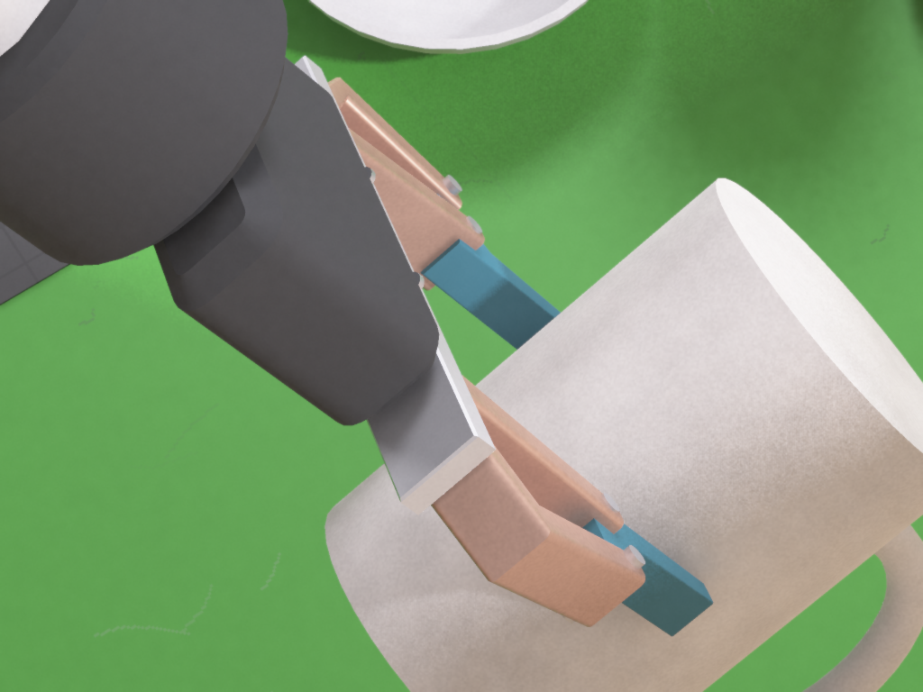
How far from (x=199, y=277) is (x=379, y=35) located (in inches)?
13.06

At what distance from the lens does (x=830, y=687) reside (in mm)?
702

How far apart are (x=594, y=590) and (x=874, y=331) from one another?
0.127 metres

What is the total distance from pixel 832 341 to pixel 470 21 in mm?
291

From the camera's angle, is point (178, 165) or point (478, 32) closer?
point (178, 165)

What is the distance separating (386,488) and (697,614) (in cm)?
7.4

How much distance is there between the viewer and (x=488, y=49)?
2.884 feet

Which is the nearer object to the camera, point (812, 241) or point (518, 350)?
point (518, 350)

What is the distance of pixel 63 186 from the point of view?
54.5 cm

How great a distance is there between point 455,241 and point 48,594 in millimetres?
229

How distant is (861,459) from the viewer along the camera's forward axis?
0.629 meters

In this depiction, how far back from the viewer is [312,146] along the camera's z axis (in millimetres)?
595

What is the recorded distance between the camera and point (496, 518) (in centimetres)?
57.1

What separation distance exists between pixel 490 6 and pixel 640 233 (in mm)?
79

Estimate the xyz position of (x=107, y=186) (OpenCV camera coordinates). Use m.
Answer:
(-0.060, -0.027, 0.546)

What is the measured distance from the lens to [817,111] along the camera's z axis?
90.3cm

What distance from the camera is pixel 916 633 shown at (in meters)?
0.696

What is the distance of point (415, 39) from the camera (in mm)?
874

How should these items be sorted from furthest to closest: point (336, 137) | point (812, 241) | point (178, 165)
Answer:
1. point (812, 241)
2. point (336, 137)
3. point (178, 165)

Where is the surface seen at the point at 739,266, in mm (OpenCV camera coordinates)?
(54, -16, 631)

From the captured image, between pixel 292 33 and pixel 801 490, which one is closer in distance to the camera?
pixel 801 490

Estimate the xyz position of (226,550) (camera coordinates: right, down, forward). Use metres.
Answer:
(-0.062, 0.054, 0.857)

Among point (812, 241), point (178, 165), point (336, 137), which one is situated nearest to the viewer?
point (178, 165)
